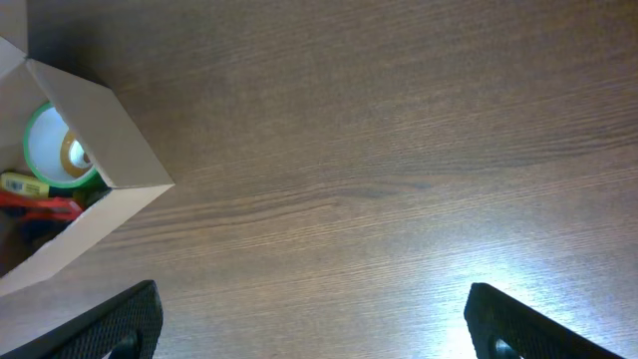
Prompt: Tell me the distance from the viewpoint to the surface at (x=111, y=203). Roughly is fine.
Response: 29 cm

Prompt: Tell me the distance from the viewpoint to the surface at (x=294, y=35). Roughly is fine.
Response: 36 cm

Prompt: Tell me the distance from the viewpoint to the surface at (x=194, y=178). Roughly is fine.
Response: 37 cm

Prompt: Tell me the distance from the viewpoint to the surface at (x=222, y=128). Roughly is fine.
Response: 36 cm

Prompt: Tell me the distance from the viewpoint to the surface at (x=606, y=211). Roughly is fine.
Response: 33 cm

